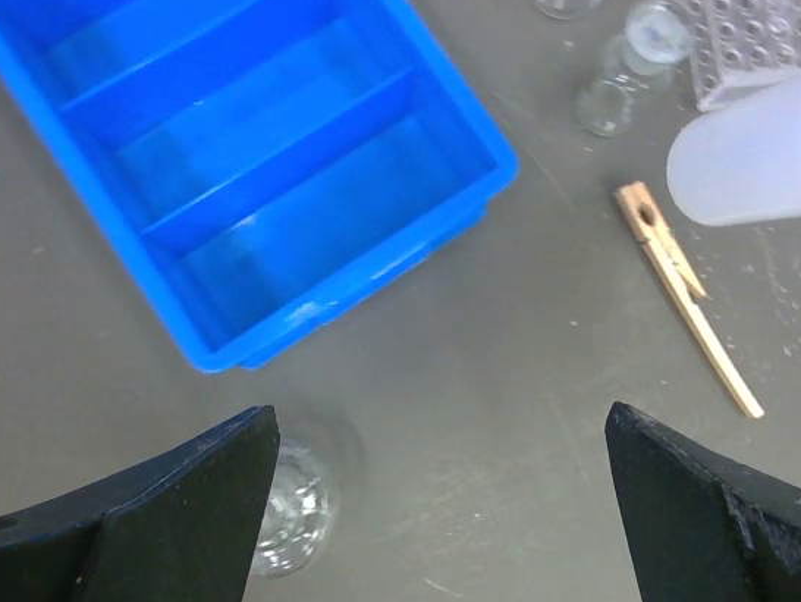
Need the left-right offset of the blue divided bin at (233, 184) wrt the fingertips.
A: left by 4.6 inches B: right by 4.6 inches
A

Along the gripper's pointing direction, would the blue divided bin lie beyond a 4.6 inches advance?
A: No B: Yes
B

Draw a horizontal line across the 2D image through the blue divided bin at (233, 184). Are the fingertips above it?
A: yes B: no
B

